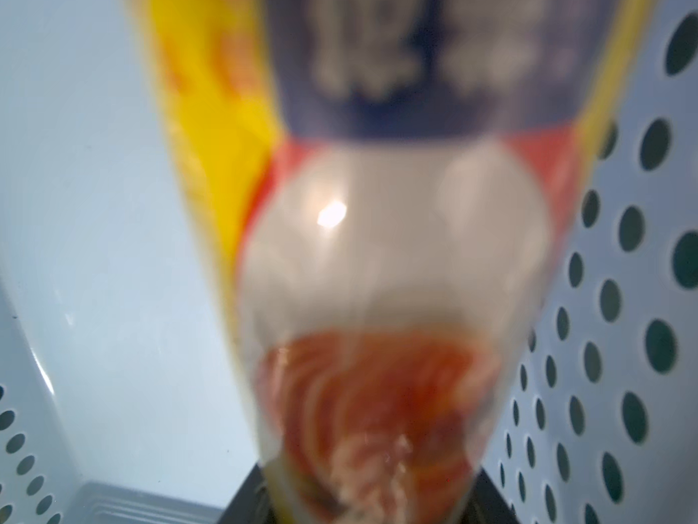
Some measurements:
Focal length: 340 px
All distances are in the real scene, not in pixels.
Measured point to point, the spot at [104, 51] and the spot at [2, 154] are 0.066 m apart.
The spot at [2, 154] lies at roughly 0.139 m from the camera.
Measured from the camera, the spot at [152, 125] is 0.124 m away.
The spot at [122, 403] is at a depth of 0.181 m.
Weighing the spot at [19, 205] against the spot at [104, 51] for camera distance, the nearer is the spot at [104, 51].
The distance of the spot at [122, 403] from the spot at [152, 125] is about 0.138 m.
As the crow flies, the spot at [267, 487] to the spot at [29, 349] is 0.174 m.
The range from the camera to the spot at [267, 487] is 0.063 m.
